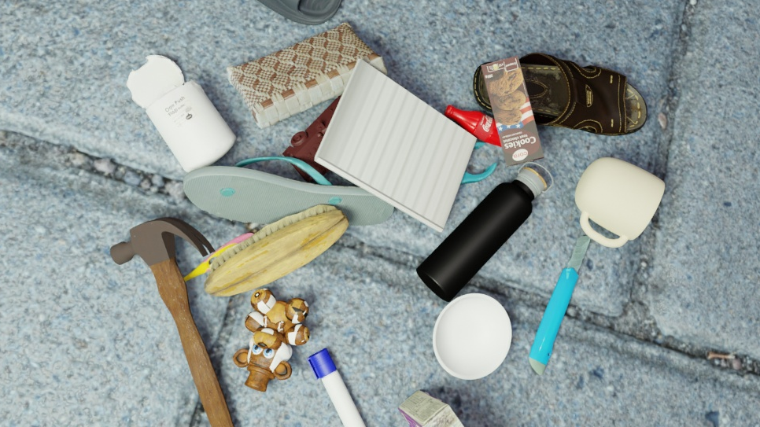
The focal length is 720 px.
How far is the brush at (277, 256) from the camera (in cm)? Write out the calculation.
Edges: (204, 287), (346, 216)
True size parallel to the image plane ≈ 19.8 cm
Apparent size = √((346 − 204)² + (287 − 216)²) = 159 px
Distance = focal length × true size / apparent size = 720 × 19.8 / 159 = 89.7 cm
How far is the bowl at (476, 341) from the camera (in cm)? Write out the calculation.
Edges: (471, 293), (471, 379)
True size parallel to the image plane ≈ 11.4 cm
Apparent size = 379 − 293 = 86 px
Distance = focal length × true size / apparent size = 720 × 11.4 / 86 = 95.4 cm
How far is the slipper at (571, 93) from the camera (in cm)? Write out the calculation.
Edges: (474, 73), (647, 115)
True size parallel to the image plane ≈ 25.5 cm
Apparent size = √((647 − 474)² + (115 − 73)²) = 178 px
Distance = focal length × true size / apparent size = 720 × 25.5 / 178 = 103.1 cm
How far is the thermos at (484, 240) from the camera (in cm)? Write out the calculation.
Edges: (546, 169), (429, 288)
True size parallel to the image plane ≈ 22.5 cm
Apparent size = √((546 − 429)² + (288 − 169)²) = 167 px
Distance = focal length × true size / apparent size = 720 × 22.5 / 167 = 97.0 cm
